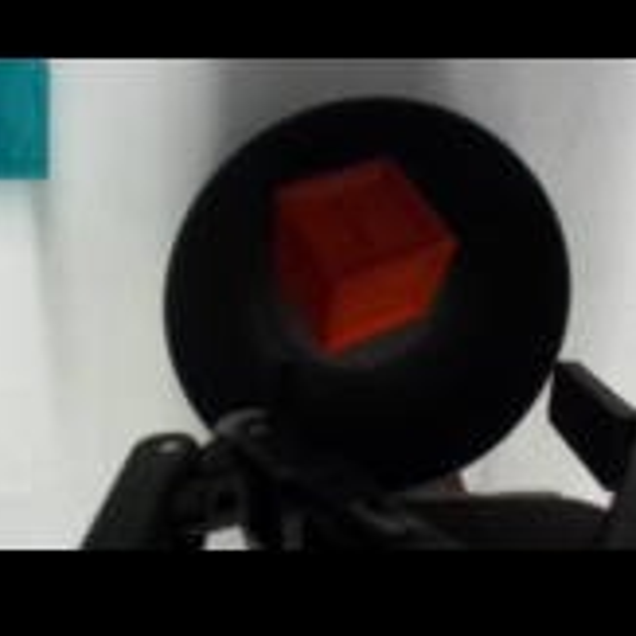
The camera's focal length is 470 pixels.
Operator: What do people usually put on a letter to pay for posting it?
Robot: A postage stamp
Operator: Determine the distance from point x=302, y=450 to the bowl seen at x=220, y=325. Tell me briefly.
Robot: The distance is about 145 mm.
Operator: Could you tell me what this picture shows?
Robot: A black gripper is positioned over a round black bowl holding a red-orange cube, with part of a teal object visible at the left on a white surface.
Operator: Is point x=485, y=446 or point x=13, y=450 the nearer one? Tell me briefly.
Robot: Point x=485, y=446 sits closer.
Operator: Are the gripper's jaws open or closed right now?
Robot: The gripper is open.
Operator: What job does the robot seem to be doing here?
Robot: It seems to be putting a block into a bowl or taking it out.
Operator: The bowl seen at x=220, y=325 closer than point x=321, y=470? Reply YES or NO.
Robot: NO
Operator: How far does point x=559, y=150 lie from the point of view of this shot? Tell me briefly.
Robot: Looks like 250 mm.
